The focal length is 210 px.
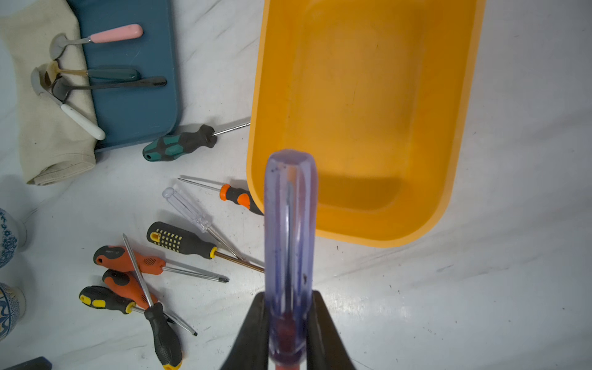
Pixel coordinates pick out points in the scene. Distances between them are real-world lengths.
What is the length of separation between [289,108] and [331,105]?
0.047m

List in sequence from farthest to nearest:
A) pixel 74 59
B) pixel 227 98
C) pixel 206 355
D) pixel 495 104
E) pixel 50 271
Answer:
pixel 50 271 > pixel 74 59 > pixel 206 355 > pixel 227 98 > pixel 495 104

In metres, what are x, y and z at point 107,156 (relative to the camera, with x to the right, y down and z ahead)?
(-0.277, -0.042, 0.318)

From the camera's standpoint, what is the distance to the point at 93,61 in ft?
1.039

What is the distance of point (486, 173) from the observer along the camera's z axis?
0.658 ft

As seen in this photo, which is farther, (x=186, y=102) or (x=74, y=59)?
(x=74, y=59)

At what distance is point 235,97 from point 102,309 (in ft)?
1.135

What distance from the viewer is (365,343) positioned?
0.763 feet

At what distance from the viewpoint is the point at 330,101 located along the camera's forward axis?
0.229 m

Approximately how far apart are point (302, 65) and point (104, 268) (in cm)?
40.4

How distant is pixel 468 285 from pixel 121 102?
1.595 feet

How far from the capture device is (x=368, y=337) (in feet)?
0.760

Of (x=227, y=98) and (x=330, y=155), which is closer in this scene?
(x=330, y=155)

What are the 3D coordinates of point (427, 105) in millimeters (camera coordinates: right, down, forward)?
(134, -71, 198)

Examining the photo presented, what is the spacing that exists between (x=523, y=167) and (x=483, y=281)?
0.109m

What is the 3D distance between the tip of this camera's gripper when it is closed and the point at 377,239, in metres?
0.101

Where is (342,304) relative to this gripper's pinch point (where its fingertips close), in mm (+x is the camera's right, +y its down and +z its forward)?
(62, 77, 143)

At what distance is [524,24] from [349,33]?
0.156 meters

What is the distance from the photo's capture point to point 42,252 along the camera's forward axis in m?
0.360

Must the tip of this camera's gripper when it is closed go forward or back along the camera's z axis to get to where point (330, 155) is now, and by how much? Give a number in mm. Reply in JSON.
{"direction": "forward", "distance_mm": 135}

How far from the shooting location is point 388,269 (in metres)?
0.225

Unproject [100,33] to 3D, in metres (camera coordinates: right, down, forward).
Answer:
(-0.265, -0.202, 0.294)

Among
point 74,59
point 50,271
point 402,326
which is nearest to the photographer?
point 402,326

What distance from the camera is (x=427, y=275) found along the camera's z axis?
0.708 feet

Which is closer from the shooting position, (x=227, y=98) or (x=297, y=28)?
(x=297, y=28)

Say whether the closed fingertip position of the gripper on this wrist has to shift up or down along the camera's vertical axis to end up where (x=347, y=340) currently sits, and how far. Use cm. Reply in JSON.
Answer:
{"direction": "down", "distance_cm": 11.6}

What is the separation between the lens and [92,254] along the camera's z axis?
0.331 meters
